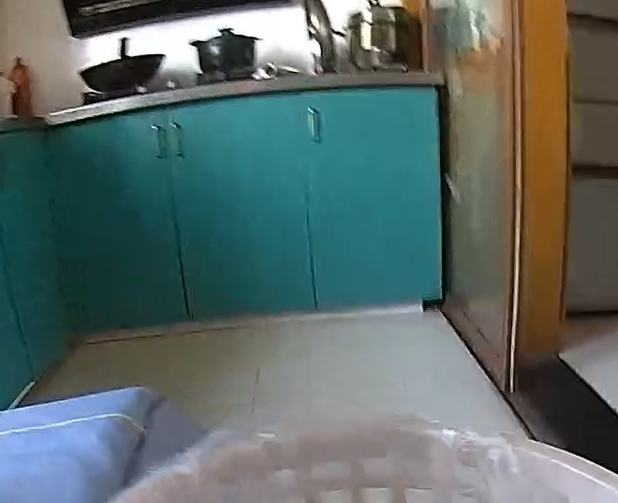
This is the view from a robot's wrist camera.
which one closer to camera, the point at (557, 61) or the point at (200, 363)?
the point at (557, 61)
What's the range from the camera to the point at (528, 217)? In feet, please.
4.0 feet
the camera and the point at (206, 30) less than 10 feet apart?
yes
